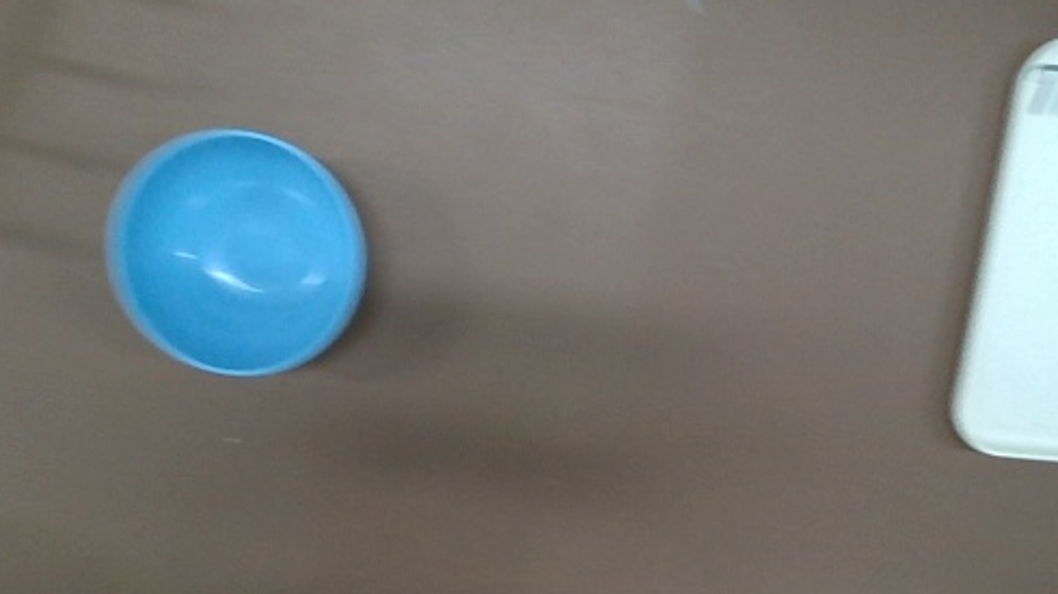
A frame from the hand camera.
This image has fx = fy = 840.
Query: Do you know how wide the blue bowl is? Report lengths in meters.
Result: 0.142 meters
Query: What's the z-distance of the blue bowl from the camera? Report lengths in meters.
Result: 0.494 meters
